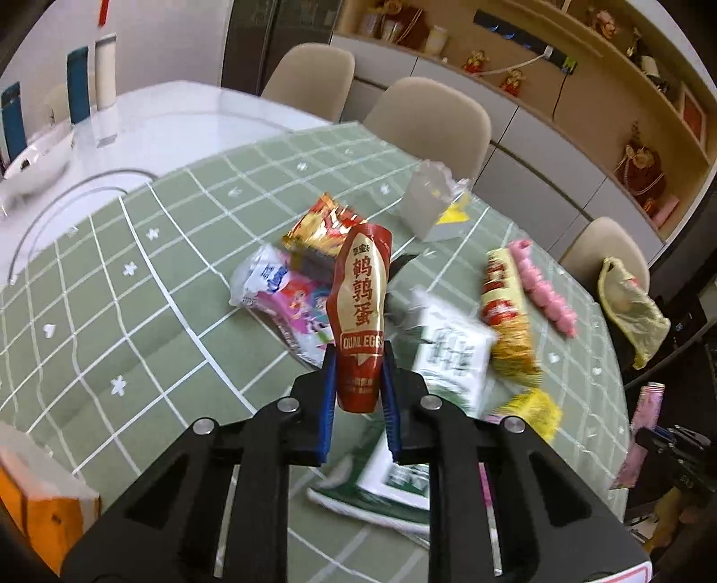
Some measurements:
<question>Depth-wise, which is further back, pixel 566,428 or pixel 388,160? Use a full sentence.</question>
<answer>Of pixel 566,428 and pixel 388,160, the camera is farther from pixel 388,160.</answer>
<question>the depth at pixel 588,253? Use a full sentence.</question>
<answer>The camera is separated from pixel 588,253 by 15.6 inches.</answer>
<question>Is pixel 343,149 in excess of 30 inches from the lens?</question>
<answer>No</answer>
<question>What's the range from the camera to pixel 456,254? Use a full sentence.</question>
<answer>Pixel 456,254 has a depth from the camera of 11.6 inches.</answer>
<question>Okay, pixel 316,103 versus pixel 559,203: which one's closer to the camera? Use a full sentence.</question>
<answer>Of pixel 316,103 and pixel 559,203, nearest the camera position is pixel 559,203.</answer>
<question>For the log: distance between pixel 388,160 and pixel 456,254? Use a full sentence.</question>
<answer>The distance of pixel 388,160 from pixel 456,254 is about 8.0 inches.</answer>
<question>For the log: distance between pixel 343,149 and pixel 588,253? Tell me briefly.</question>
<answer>Straight-line distance, pixel 343,149 to pixel 588,253: 19.7 inches.</answer>
